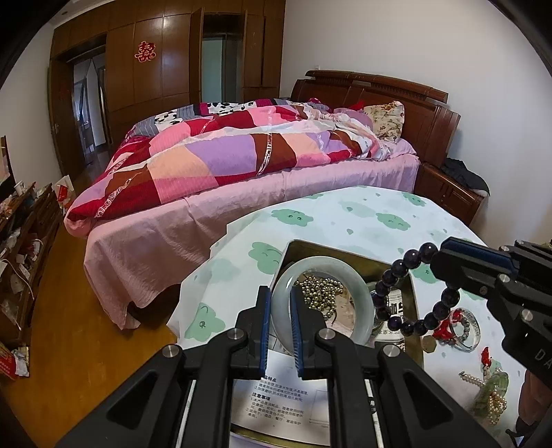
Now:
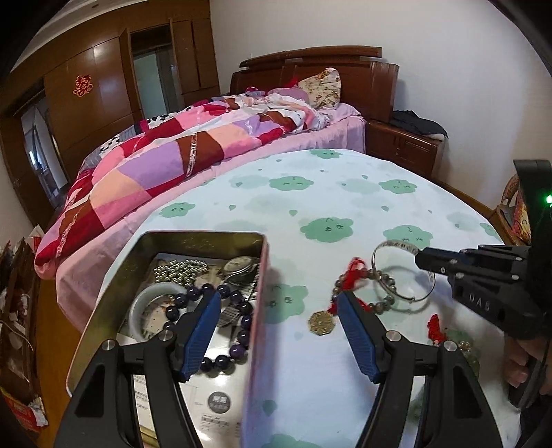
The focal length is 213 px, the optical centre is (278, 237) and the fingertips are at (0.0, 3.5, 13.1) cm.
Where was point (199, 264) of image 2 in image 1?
[336, 283]
